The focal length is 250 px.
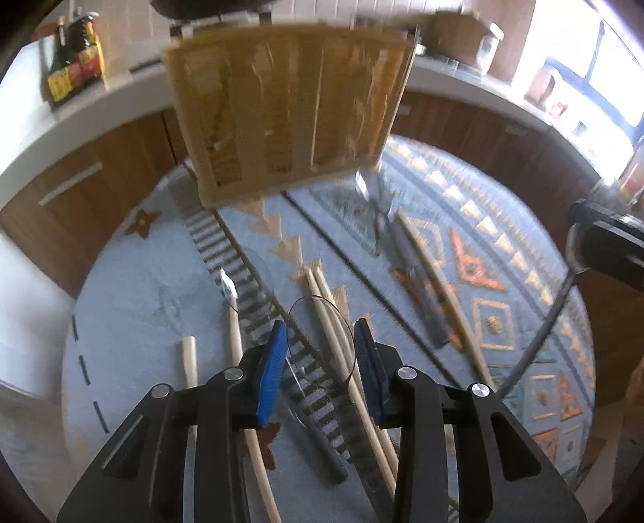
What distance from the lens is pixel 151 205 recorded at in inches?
7.76

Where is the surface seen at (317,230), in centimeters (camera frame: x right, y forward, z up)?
(-0.3, 19.7, 2.9)

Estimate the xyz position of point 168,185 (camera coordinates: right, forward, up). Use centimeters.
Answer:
(-15.9, 21.2, 8.5)

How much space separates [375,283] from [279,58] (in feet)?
0.552

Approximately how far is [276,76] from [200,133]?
6.4cm

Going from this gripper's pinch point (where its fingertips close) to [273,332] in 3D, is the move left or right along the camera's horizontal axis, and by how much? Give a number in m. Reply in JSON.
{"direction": "left", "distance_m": 0.021}

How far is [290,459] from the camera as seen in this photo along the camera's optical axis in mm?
113

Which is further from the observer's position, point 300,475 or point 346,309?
point 346,309

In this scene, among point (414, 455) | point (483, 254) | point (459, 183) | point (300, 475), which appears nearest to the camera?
point (414, 455)

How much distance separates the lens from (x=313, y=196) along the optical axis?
21.6cm

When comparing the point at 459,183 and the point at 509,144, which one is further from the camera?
the point at 509,144

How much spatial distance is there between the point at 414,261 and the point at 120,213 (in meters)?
0.413

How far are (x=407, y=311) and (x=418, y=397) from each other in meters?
0.110

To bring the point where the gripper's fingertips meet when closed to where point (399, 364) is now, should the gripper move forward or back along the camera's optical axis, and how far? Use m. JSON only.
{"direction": "back", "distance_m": 0.048}

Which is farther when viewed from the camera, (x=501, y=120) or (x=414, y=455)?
(x=501, y=120)

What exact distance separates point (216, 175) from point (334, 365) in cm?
16.5

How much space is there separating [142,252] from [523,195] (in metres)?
1.071

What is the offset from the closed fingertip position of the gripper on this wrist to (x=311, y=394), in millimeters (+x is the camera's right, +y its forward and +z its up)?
(-6, 5, -42)

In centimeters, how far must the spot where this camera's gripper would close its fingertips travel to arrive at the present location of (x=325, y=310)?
3.1

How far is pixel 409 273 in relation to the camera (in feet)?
0.606

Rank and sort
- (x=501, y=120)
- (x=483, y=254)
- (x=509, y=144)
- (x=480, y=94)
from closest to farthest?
(x=483, y=254) → (x=480, y=94) → (x=501, y=120) → (x=509, y=144)

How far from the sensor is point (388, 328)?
0.161 m

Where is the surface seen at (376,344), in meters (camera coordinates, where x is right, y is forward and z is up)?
(0.022, 0.095, -0.031)

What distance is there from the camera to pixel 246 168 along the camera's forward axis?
18.1cm

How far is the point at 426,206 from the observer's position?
0.741ft

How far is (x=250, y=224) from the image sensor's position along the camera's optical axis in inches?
7.64

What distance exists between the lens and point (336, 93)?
0.487 ft
